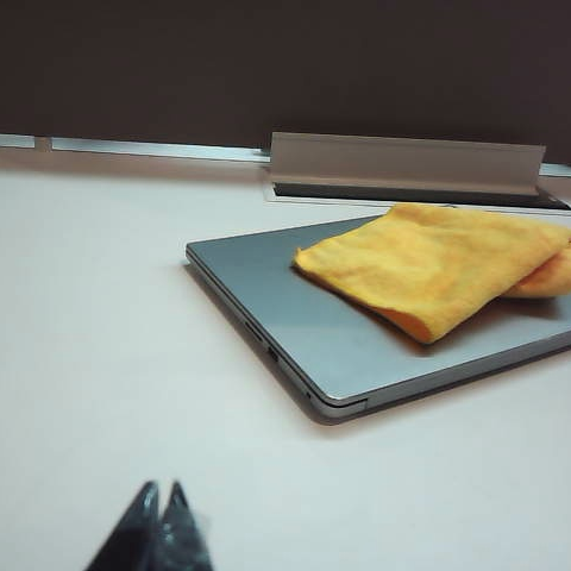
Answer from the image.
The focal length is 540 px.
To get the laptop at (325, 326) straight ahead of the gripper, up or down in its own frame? down
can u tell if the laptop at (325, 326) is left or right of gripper right
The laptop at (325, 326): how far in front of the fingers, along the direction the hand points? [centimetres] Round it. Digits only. 26
